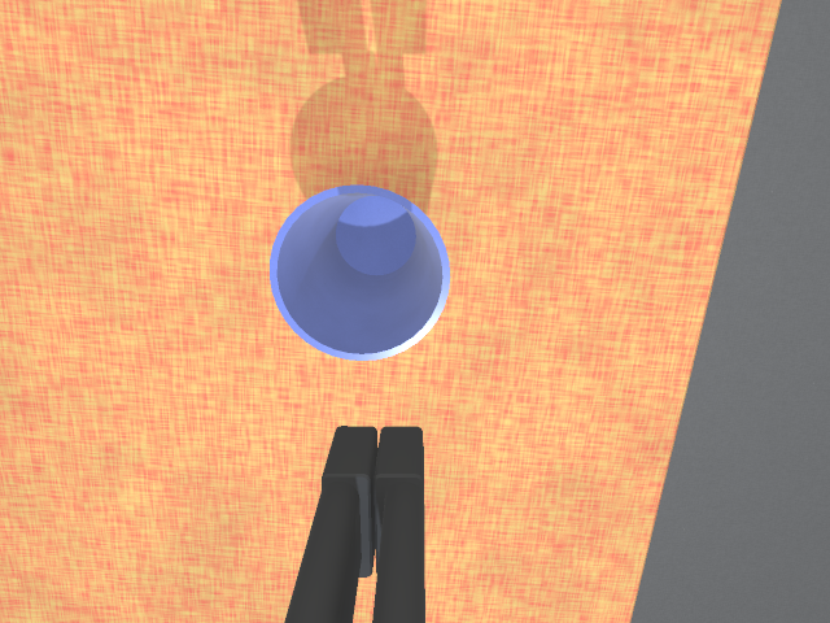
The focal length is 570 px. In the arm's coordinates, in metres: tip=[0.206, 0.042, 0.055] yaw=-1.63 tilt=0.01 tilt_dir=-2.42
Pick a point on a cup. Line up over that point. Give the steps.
Cup: pixel (359, 273)
Where the gripper would land: (396, 317)
Offset right in the image ≈ -0.022 m
Offset up in the image ≈ 0.006 m
Image right, in the arm's axes = (cos(yaw), sin(yaw)) = (cos(-1.63), sin(-1.63)) = (-0.059, -0.998)
Image up, in the arm's axes = (-sin(yaw), cos(yaw)) = (0.998, -0.059)
Move = offset right × image right + offset up × image up = -0.022 × (-0.059, -0.998) + 0.006 × (0.998, -0.059) = (0.007, 0.022) m
Goal = tip + move = (0.206, 0.042) + (0.007, 0.022) = (0.213, 0.064) m
Length of the move = √(0.007² + 0.022²) = 0.023 m
Lined up before the move (within 0.02 m)? 0.023 ≥ 0.02, so no
